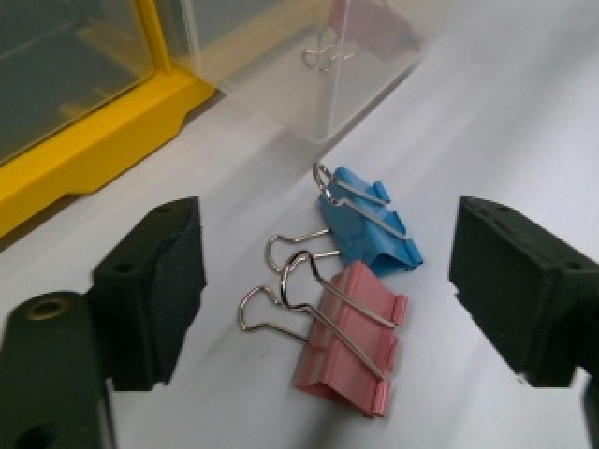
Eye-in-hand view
<question>Can you estimate how far the blue binder clip at pixel <369, 219> is from pixel <410, 105>? Report lengths in mm. Leave out the unit.</question>
<answer>98</answer>
<question>Can you estimate how far the pink binder clip at pixel <350, 341> is from pixel <543, 219>? Report lengths in mm. Leave out the unit.</question>
<answer>109</answer>
<question>Can you estimate how far pixel <480, 259> is from pixel <470, 365>? Report lengths in mm. Leave out the unit.</question>
<answer>66</answer>
<question>Can you estimate how far pixel <223, 148> is from pixel <161, 234>? Report lengths in mm. Leave out the unit.</question>
<answer>118</answer>
